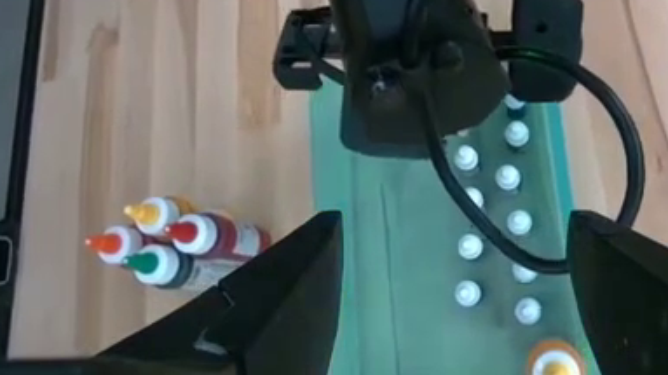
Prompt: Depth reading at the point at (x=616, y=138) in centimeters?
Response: 41.6 centimeters.

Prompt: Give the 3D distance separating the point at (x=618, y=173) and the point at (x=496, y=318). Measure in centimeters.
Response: Somewhere around 14.6 centimeters.

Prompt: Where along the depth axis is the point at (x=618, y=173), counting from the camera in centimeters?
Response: Approximately 41.2 centimeters.

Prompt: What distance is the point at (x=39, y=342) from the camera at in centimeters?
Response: It's about 56.1 centimeters away.

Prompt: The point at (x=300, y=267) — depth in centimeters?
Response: Somewhere near 8.1 centimeters.

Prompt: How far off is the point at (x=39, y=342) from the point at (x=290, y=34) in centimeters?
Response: Estimated: 39.0 centimeters.

